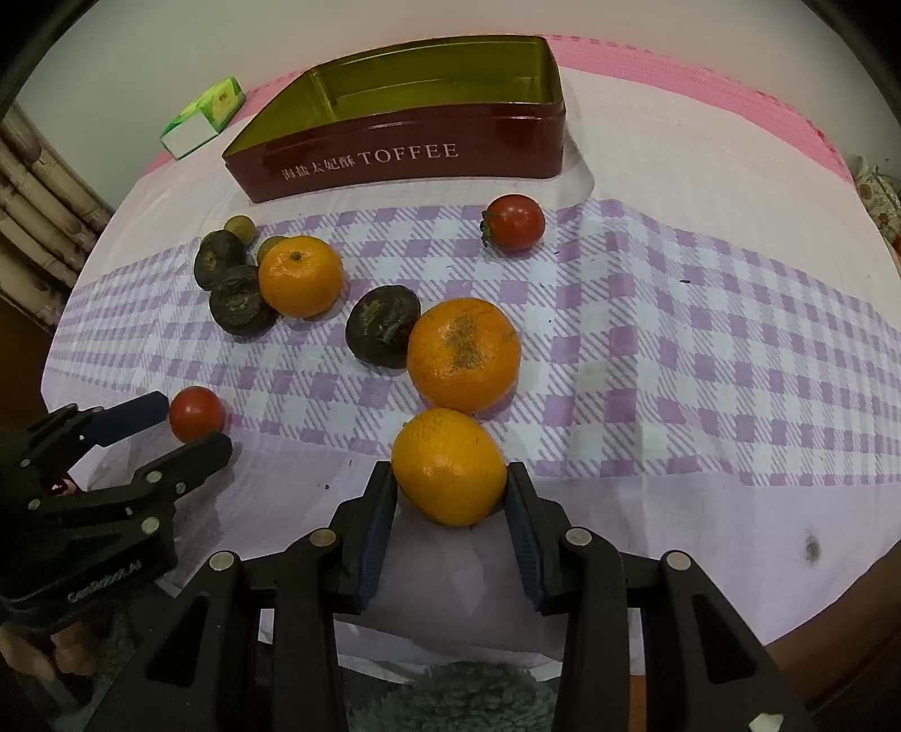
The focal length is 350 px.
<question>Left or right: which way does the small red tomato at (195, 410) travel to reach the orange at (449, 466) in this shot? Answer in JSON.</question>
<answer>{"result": "right"}</answer>
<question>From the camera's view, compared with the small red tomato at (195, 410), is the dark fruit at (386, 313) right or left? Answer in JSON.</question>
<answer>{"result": "right"}</answer>
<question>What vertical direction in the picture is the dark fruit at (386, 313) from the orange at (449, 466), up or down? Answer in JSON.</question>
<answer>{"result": "up"}</answer>
